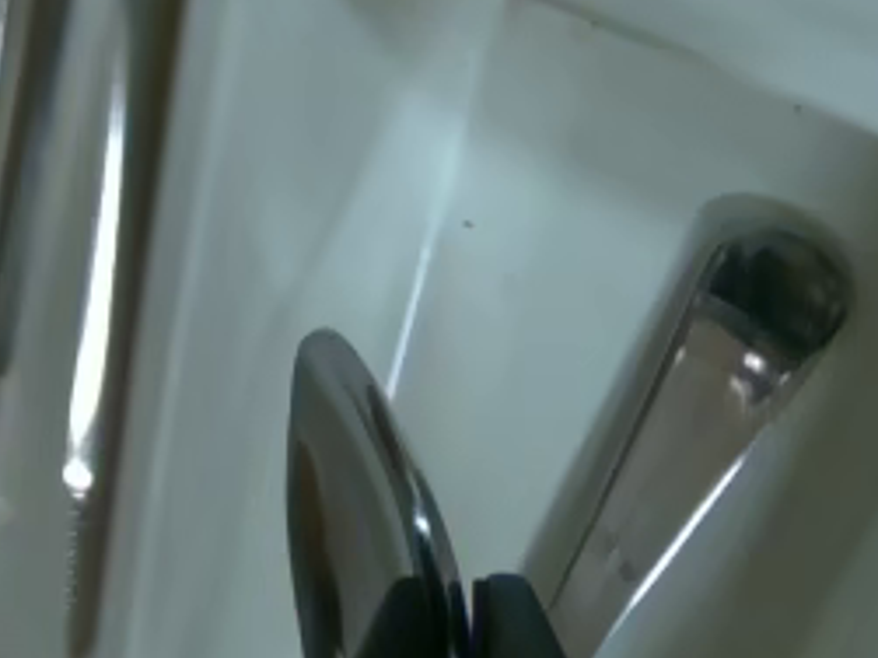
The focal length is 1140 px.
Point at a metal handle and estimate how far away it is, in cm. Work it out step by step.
Position in the image: (753, 316)
Opposite edges: (615, 405), (736, 468)
Span in the image = √((736 − 615)² + (468 − 405)²) = 136 px
Actual span ≈ 1.9 cm
Depth = focal length × actual span ÷ span in the image = 1140 × 1.9 ÷ 136 = 15.9 cm
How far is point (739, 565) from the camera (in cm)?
16.8
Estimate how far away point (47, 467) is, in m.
0.23
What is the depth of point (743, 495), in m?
0.16
